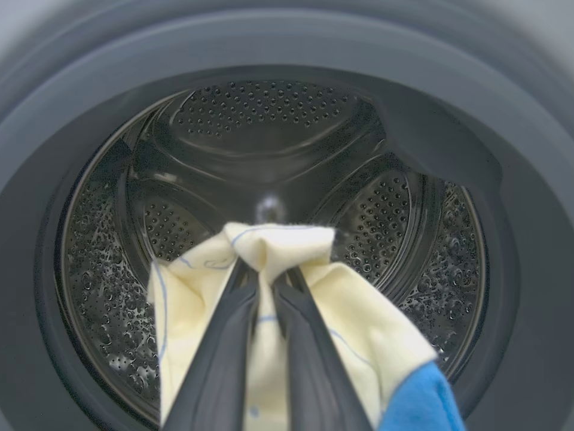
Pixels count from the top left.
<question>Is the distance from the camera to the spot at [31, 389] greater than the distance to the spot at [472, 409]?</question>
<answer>no</answer>
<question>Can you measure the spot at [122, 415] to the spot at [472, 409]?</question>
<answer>0.262 m</answer>
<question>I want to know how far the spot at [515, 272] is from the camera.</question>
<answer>0.197 m</answer>
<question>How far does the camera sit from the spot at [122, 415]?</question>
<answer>0.227 m</answer>
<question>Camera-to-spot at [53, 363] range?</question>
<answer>0.186 m</answer>
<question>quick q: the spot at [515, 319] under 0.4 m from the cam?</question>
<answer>yes</answer>
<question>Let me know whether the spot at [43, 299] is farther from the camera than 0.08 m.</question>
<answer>yes</answer>
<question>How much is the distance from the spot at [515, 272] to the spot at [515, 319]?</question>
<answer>0.031 m</answer>
